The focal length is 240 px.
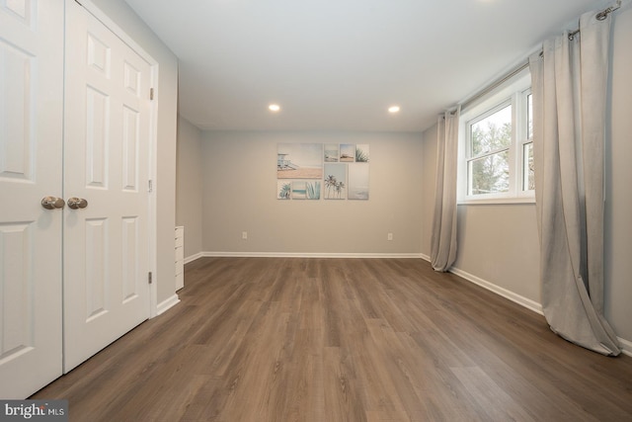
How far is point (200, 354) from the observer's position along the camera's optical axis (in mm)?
1525

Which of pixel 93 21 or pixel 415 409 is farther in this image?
pixel 93 21

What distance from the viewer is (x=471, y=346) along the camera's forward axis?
165 cm

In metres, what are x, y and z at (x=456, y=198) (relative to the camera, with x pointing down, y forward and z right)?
(-0.18, 3.40, 1.99)

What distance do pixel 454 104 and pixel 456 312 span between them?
2815 mm

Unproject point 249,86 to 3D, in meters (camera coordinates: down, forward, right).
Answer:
(-1.52, 2.93, -0.81)

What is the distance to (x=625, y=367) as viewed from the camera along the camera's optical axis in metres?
1.43

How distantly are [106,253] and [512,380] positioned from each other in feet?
8.37

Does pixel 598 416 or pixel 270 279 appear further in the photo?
pixel 270 279

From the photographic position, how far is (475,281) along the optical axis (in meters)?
3.08

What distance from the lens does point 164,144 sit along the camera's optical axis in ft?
7.06

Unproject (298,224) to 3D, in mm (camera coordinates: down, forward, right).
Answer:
(270, 4684, -337)

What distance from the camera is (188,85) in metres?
2.95

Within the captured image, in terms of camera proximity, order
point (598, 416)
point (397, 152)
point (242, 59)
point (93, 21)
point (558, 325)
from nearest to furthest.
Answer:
point (598, 416), point (93, 21), point (558, 325), point (242, 59), point (397, 152)

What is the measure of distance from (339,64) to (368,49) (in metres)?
0.34

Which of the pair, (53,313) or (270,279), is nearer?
(53,313)

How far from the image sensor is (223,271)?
3604mm

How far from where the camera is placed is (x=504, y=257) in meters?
2.65

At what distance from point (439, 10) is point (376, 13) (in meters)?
0.46

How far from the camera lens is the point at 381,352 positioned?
5.14 feet

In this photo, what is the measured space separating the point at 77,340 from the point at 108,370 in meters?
0.25

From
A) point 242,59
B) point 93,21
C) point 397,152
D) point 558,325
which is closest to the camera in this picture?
point 93,21

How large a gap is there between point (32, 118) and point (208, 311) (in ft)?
5.72
